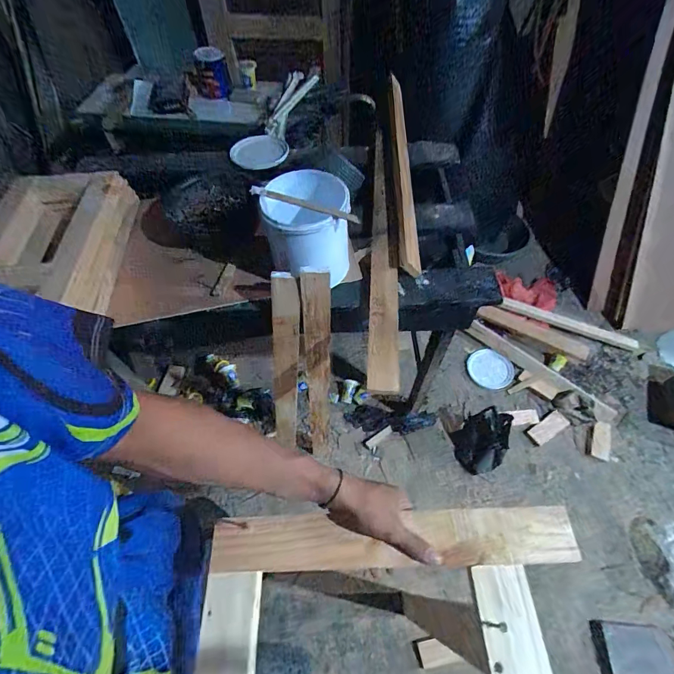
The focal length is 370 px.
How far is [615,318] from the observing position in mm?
1679

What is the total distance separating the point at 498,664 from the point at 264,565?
268mm

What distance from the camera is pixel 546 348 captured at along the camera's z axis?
1.634 meters

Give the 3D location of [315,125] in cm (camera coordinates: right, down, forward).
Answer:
(-7.6, -73.7, 130.4)

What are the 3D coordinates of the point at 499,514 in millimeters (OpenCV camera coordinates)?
(198, 216, 458)

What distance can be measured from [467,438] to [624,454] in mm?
592

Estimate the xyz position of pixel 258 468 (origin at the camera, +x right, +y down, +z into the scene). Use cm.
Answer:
(-8.8, 14.7, 41.8)

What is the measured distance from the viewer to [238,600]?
0.436 m

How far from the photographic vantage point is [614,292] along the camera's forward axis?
1.691 meters

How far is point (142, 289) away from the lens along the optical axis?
1.054 m

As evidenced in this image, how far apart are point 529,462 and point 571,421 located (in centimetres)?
22.9

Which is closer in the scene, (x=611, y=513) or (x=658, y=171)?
(x=611, y=513)

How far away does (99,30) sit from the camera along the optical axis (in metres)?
1.407

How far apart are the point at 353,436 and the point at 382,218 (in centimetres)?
87.5

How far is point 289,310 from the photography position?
818mm

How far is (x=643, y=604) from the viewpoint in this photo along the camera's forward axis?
45.00 inches

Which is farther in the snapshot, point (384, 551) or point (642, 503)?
point (642, 503)

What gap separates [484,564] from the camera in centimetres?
42.9

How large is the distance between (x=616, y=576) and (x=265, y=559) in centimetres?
132.1

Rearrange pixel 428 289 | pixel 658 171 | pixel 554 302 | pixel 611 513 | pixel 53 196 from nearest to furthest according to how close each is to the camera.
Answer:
1. pixel 428 289
2. pixel 53 196
3. pixel 611 513
4. pixel 658 171
5. pixel 554 302

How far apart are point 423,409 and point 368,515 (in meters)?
1.112

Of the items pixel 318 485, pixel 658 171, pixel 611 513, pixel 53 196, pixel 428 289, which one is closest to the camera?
pixel 318 485

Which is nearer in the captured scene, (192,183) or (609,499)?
(192,183)
